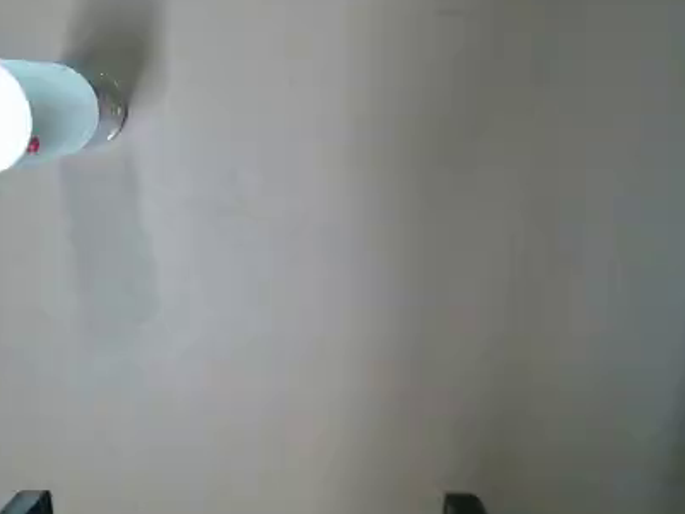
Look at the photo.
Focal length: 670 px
I want to know how far point (450, 420) is from the camera.
57.7 centimetres

I want to know how far the bottle at (21, 111) is from the camera.
32.8 centimetres

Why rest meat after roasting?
Resting lets the juices settle back through the meat, so less runs out when it is cut.

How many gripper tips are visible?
Two

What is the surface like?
It is a plain, mostly empty greyish surface with soft shadows and reflections.

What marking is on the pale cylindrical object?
It has a small red mark on its side.

How far is point (631, 243) from me, looking through this camera?
54.6 centimetres

